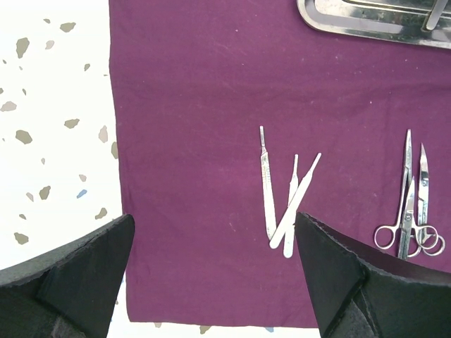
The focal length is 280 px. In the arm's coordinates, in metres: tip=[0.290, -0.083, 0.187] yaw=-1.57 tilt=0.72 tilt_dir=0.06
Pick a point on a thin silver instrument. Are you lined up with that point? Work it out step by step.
Thin silver instrument: pixel (268, 200)
Spot straight below the gripper: (228, 174)
Offset right in the picture ~ 0.047 m
Offset up in the picture ~ -0.030 m
Picture right, in the arm's axes = (cos(yaw), sin(yaw)) = (cos(-1.57), sin(-1.57)) = (0.001, -1.000)
Picture up, in the arm's axes = (-sin(yaw), cos(yaw)) = (1.000, 0.001)
Move = offset right * picture right + offset up * picture up = 0.047 * (0.001, -1.000) + (-0.030) * (1.000, 0.001) = (-0.030, -0.047) m
New position = tip + move = (0.290, -0.083) + (-0.030, -0.047) = (0.260, -0.130) m
Length of the move = sqrt((-0.030)**2 + (-0.047)**2) = 0.056 m
Lined up (within 0.02 m)? 0.056 >= 0.02, so no
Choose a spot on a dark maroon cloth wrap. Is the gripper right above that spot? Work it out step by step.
Dark maroon cloth wrap: pixel (206, 70)
Spot straight below the gripper: (228, 174)
Offset right in the picture ~ -0.027 m
Offset up in the picture ~ 0.117 m
Picture right, in the arm's axes = (cos(yaw), sin(yaw)) = (cos(-1.57), sin(-1.57)) = (0.001, -1.000)
Picture up, in the arm's axes = (-sin(yaw), cos(yaw)) = (1.000, 0.001)
Move = offset right * picture right + offset up * picture up = -0.027 * (0.001, -1.000) + 0.117 * (1.000, 0.001) = (0.117, 0.027) m
New position = tip + move = (0.290, -0.083) + (0.117, 0.027) = (0.407, -0.056) m
Length of the move = sqrt(0.117**2 + 0.027**2) = 0.120 m
Lined up (within 0.02 m)? 0.120 >= 0.02, so no
